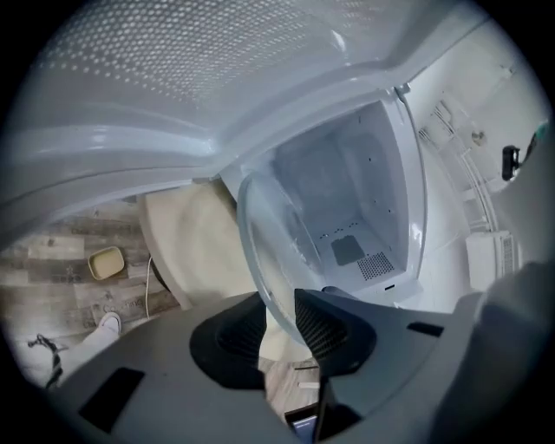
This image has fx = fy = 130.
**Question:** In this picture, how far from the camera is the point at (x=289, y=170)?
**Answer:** 37.1 cm

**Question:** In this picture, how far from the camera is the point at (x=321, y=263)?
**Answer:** 33.1 cm

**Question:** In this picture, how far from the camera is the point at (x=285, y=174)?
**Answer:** 37.8 cm

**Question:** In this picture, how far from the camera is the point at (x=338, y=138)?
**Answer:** 27.6 cm

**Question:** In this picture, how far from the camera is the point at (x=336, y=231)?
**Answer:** 40.8 cm

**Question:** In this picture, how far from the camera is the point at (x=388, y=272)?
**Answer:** 20.5 cm

